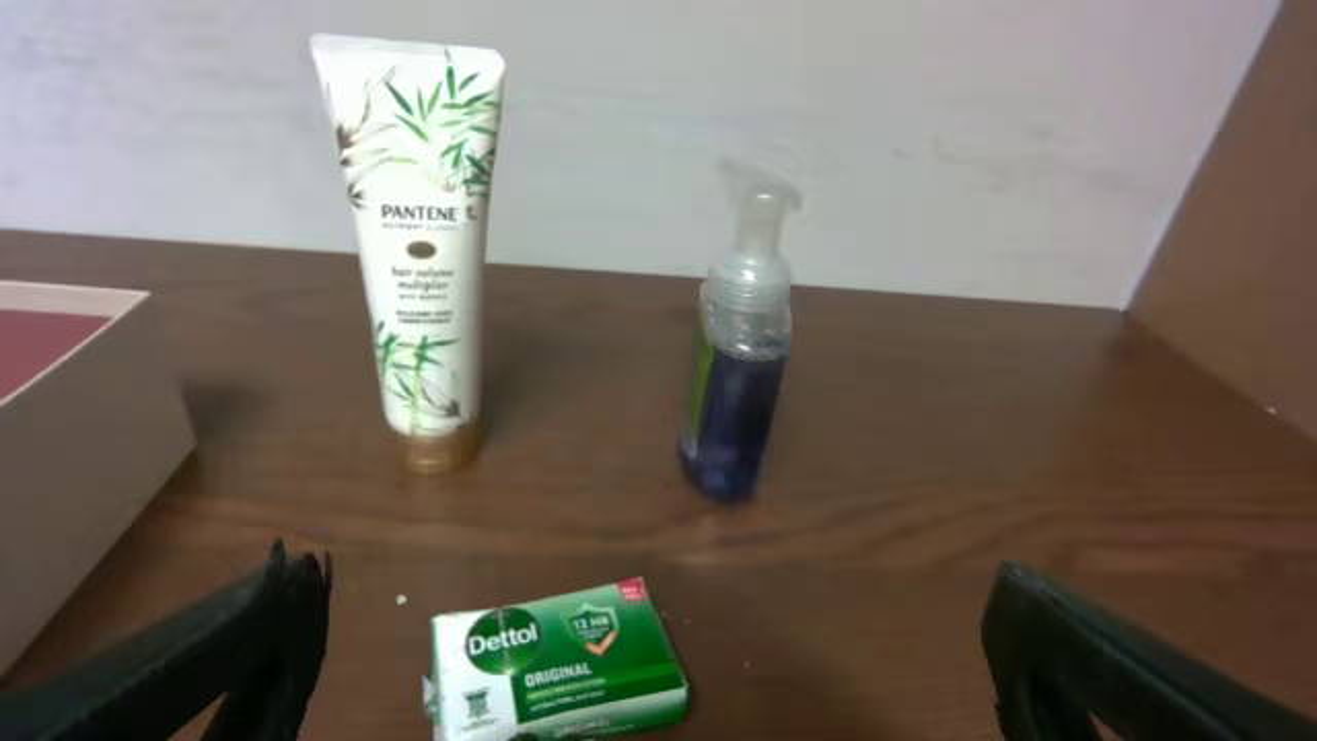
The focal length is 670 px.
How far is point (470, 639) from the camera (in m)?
0.24
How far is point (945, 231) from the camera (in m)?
0.61
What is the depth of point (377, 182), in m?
0.28
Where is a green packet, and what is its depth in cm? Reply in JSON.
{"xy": [556, 667], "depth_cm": 23.3}
